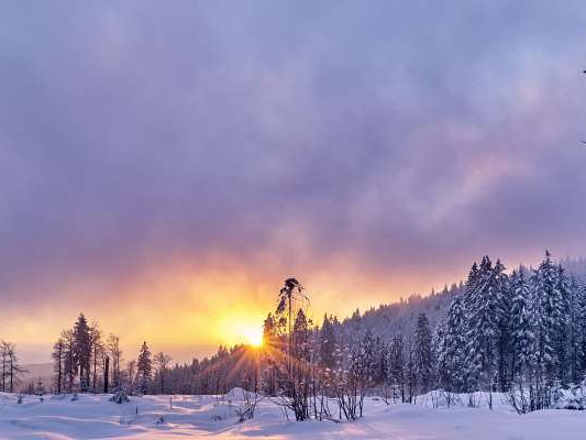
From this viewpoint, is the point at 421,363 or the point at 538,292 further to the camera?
the point at 421,363

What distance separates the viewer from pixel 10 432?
32.9 ft

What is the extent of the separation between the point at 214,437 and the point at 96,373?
68.5 meters

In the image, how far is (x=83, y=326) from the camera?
58.1 metres

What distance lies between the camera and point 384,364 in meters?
76.0

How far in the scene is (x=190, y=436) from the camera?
407 inches

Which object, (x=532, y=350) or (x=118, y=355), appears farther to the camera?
(x=118, y=355)

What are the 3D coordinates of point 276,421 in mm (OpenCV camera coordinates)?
(-424, 5123, 11791)

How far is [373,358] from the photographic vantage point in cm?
6955

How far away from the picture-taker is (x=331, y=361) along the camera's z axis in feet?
49.2

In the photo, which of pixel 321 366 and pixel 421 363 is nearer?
pixel 321 366

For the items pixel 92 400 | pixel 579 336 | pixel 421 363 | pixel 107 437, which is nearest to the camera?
pixel 107 437

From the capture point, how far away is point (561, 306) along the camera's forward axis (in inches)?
1835

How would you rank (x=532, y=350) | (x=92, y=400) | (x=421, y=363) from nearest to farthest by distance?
(x=92, y=400) < (x=532, y=350) < (x=421, y=363)

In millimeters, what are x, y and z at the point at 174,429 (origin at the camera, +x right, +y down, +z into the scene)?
(-3489, 6142, 13521)

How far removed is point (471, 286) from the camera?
47.5m

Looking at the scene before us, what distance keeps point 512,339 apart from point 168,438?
1671 inches

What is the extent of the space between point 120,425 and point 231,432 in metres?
6.59

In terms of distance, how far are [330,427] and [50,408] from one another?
15.1 metres

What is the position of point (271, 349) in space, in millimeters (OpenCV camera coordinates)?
(-796, 4630, 16640)

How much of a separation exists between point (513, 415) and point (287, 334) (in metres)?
6.58

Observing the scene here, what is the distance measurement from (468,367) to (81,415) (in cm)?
3705

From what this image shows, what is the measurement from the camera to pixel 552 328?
45777 mm
